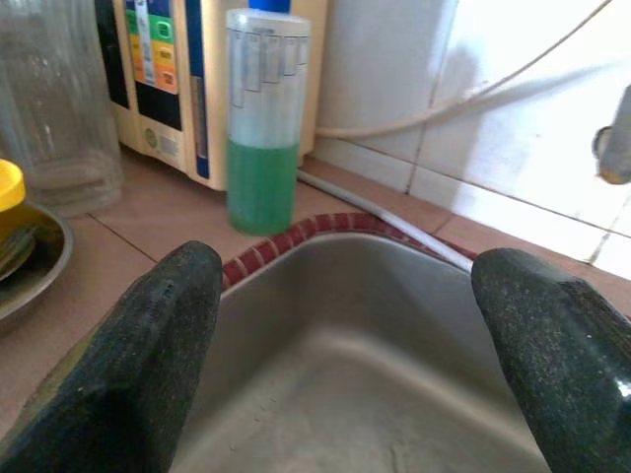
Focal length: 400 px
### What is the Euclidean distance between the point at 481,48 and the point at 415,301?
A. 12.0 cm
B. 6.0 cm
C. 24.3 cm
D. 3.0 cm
C.

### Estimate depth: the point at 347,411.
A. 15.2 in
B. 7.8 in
A.

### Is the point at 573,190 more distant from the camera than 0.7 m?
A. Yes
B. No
B.

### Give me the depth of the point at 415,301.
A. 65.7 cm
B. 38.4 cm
B.

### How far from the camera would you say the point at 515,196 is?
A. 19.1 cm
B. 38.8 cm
B.

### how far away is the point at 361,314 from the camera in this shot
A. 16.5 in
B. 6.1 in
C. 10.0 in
A.

